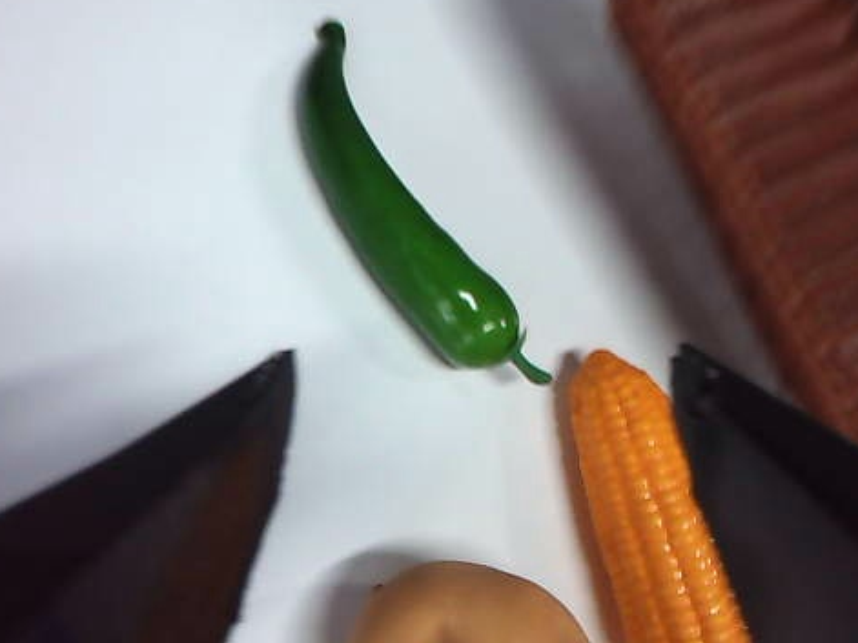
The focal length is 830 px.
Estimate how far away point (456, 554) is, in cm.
29.1
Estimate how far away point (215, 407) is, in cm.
10.7
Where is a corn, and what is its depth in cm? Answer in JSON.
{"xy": [654, 518], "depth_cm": 27.9}
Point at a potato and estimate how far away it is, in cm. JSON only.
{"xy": [463, 611], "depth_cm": 21.9}
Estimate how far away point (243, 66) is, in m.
0.342
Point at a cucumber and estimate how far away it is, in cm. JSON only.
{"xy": [401, 228], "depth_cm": 30.7}
